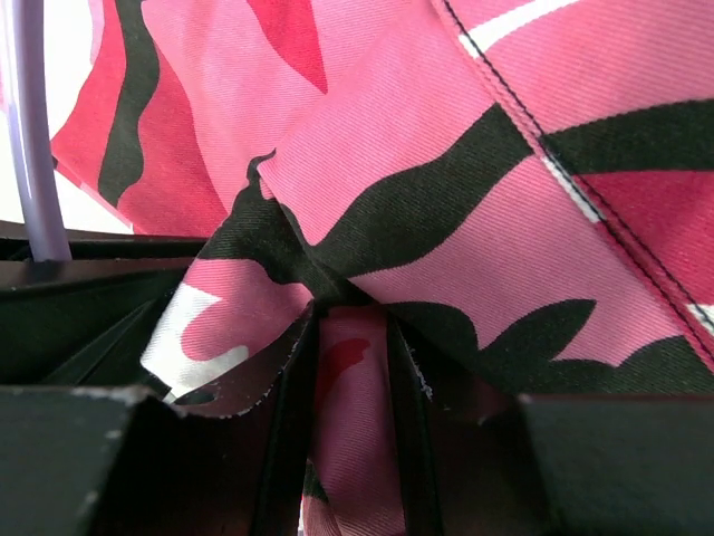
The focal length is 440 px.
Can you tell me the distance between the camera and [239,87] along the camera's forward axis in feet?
0.510

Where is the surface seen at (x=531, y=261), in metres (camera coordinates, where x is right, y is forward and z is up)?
(0.036, 0.090, 0.001)

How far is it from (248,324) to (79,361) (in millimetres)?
43

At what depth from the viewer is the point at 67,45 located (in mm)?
195

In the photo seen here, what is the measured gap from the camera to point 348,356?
0.411ft

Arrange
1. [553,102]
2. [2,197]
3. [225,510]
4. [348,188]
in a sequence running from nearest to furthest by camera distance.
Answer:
[225,510] → [553,102] → [348,188] → [2,197]

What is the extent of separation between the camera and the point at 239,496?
0.198 feet

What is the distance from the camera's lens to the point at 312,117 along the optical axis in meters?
0.109

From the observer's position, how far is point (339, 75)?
0.456 feet

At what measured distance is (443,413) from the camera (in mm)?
67

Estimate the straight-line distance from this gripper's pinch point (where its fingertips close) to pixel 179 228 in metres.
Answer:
0.090

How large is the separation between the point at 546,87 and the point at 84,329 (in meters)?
0.116

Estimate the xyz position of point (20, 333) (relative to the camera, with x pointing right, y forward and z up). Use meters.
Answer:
(-0.075, 0.096, -0.015)

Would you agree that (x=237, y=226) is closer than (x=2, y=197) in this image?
Yes

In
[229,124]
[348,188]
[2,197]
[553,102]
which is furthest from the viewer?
[2,197]

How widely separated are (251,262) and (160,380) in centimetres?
4.4

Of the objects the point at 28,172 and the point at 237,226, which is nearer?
the point at 28,172

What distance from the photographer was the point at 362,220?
103 millimetres

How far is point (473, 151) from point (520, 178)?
0.42 inches

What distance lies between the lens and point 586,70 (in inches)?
2.97

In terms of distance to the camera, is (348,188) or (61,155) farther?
(61,155)

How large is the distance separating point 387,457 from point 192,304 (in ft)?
0.225

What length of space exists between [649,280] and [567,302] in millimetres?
15

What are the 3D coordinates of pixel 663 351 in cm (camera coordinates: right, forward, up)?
(6.2, 8.8, -1.7)

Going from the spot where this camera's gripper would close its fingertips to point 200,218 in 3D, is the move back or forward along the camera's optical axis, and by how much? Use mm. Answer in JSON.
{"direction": "forward", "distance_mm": 33}

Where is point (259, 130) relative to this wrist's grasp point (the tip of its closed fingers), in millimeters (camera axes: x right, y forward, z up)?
(-33, 7, 67)

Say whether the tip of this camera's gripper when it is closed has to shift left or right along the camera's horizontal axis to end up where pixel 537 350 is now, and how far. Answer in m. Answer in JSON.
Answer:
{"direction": "right", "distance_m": 0.043}
